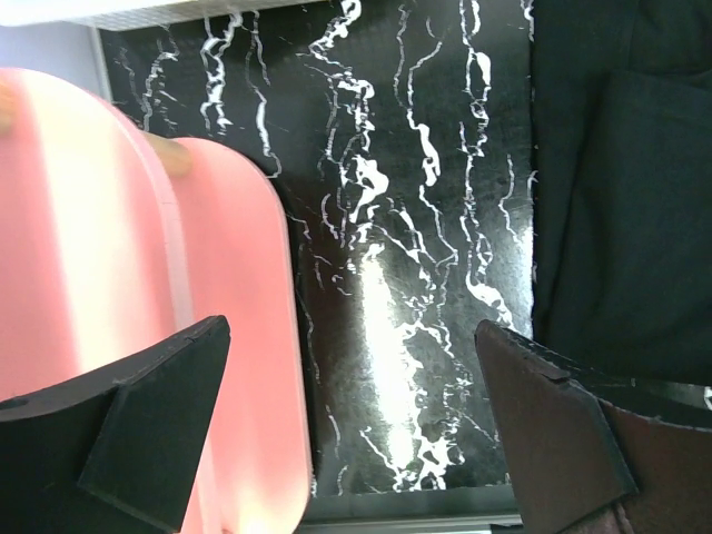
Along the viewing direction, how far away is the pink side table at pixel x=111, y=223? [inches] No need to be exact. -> I'd say 9 in.
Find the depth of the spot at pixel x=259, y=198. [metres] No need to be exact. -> 0.37 m from the camera.
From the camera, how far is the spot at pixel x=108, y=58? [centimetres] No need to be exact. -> Looks like 41 cm.
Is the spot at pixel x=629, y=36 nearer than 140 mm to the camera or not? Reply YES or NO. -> NO
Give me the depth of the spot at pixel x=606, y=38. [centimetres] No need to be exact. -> Roughly 34 cm from the viewpoint.
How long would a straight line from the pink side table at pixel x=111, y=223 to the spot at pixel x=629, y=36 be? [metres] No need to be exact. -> 0.39 m or so.
